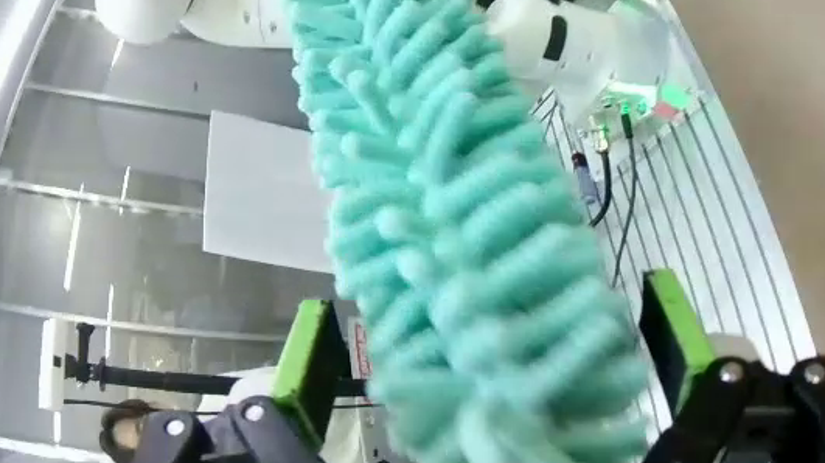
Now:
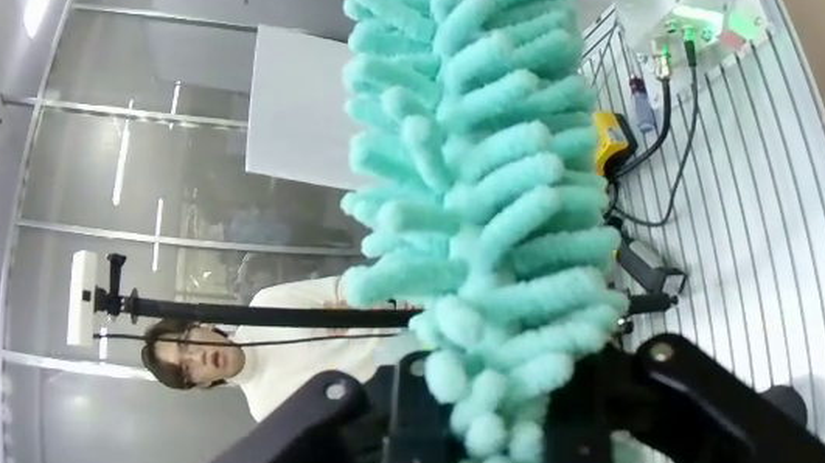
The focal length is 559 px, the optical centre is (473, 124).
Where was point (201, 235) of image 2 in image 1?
[153, 321]
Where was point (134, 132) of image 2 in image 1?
[85, 216]
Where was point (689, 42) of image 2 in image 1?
[625, 116]
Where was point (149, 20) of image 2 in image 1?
[101, 105]
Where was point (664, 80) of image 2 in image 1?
[603, 153]
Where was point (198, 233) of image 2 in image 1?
[149, 320]
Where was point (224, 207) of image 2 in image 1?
[175, 294]
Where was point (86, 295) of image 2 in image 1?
[56, 361]
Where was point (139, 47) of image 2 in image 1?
[90, 130]
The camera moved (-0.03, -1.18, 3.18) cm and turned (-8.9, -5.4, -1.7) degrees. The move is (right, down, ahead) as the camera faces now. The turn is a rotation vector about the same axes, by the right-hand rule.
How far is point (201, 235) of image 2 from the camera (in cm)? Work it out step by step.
Same point in image 1: (153, 321)
Lens distortion: too large to triangulate
Estimated depth ~ 226.1 cm
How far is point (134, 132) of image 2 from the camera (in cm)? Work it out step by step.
Same point in image 1: (85, 216)
Lens distortion: too large to triangulate
Estimated depth ~ 231.2 cm
